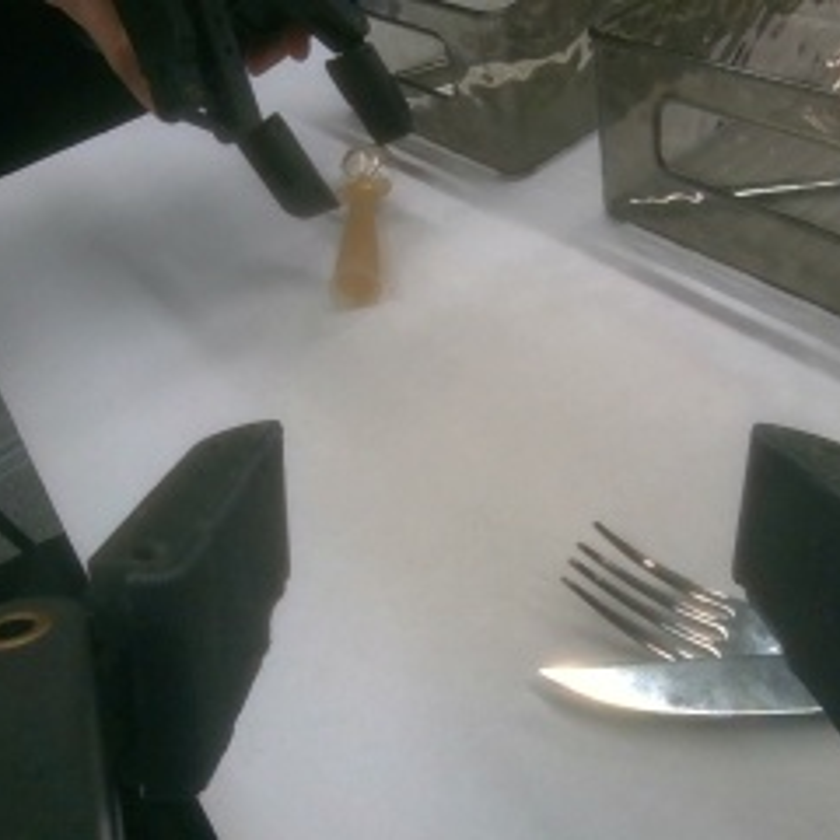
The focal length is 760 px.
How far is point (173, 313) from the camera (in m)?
0.337
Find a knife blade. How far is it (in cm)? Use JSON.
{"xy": [736, 687], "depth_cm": 17.8}
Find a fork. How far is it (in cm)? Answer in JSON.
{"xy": [677, 617], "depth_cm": 19.7}
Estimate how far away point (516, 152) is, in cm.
34.9
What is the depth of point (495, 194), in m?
0.354
